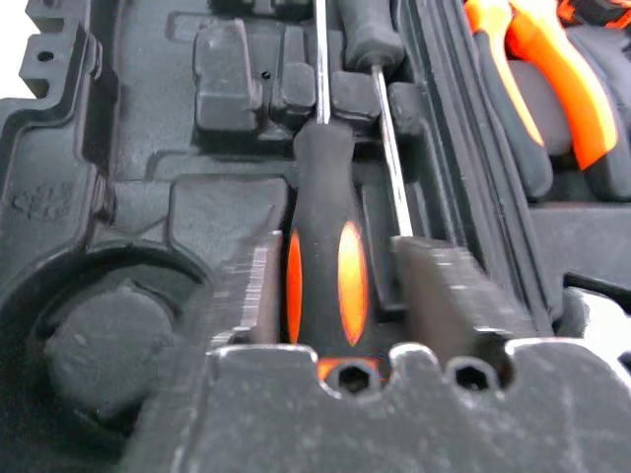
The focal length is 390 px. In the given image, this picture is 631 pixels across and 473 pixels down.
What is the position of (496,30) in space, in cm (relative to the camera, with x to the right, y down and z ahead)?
(7.7, -8.4, 16.2)

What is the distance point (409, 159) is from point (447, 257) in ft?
0.206

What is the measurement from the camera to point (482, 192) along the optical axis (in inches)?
5.00

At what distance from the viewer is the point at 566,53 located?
0.162 meters

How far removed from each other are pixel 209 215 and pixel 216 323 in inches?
1.98

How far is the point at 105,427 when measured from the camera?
0.095 metres

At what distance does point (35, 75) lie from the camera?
120 mm

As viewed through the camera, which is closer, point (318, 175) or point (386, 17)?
point (318, 175)

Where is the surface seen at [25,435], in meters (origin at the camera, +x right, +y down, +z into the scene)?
(-0.066, 0.047, 0.089)

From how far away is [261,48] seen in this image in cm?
15.7

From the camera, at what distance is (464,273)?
8.1 centimetres

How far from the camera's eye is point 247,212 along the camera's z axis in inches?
4.51

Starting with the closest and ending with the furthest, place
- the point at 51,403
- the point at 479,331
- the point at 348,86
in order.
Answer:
the point at 479,331
the point at 51,403
the point at 348,86

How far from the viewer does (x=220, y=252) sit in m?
0.108

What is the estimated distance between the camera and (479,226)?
0.119 m

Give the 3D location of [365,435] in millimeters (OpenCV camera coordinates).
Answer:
(6, 24, 46)

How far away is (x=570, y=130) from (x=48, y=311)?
191 millimetres

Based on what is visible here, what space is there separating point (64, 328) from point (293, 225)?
0.066 m

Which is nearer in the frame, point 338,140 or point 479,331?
point 479,331

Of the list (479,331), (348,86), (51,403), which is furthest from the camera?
(348,86)

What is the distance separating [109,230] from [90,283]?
0.052 feet

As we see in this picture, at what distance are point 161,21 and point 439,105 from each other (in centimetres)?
12.1

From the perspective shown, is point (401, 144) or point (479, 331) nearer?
point (479, 331)
